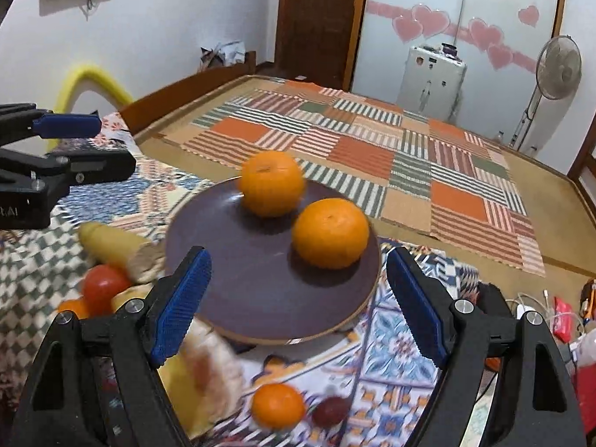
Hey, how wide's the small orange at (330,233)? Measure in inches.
2.4 inches
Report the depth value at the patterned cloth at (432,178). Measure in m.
0.726 metres
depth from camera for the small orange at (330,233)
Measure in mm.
208 millimetres
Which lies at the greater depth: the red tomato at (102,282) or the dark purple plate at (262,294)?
the dark purple plate
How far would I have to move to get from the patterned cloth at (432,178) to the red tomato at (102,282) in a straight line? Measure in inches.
31.3 inches
